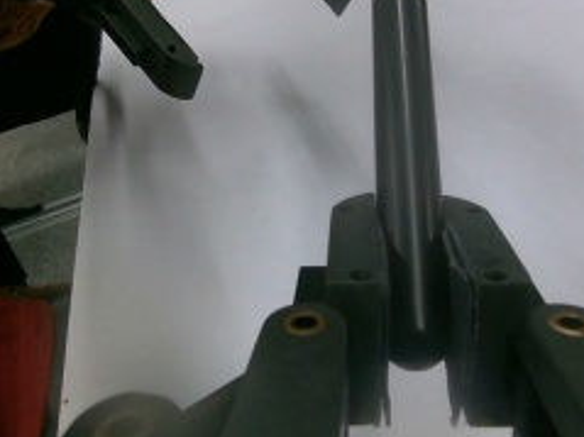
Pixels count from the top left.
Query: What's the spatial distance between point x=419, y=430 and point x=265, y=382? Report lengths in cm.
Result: 13.8 centimeters
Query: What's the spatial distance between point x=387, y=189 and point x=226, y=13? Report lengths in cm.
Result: 40.4 centimeters
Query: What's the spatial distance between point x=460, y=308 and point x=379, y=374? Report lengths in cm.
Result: 1.5 centimeters
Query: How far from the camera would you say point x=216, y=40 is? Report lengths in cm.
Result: 41.7 centimeters
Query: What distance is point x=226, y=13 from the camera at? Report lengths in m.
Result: 0.449 meters
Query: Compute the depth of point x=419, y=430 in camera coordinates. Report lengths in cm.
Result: 17.6 centimeters
